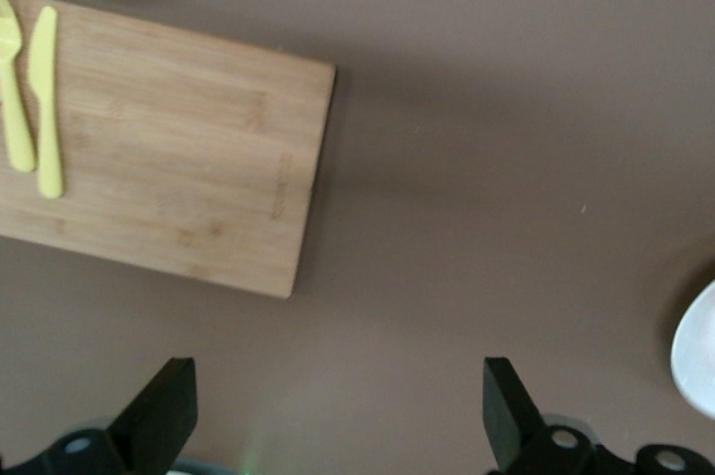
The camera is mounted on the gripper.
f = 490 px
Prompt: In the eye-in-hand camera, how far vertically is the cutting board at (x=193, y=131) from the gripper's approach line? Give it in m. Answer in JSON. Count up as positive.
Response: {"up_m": 0.09}

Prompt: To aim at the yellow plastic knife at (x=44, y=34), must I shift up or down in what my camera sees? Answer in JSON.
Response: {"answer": "up"}

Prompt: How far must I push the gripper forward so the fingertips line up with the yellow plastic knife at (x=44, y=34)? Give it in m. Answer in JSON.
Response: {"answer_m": 0.25}

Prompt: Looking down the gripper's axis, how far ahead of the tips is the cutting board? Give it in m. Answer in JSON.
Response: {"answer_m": 0.27}

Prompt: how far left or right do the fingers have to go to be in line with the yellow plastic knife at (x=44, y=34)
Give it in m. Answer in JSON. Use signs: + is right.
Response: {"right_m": -0.26}

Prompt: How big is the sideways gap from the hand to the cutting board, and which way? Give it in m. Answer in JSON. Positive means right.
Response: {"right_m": -0.15}

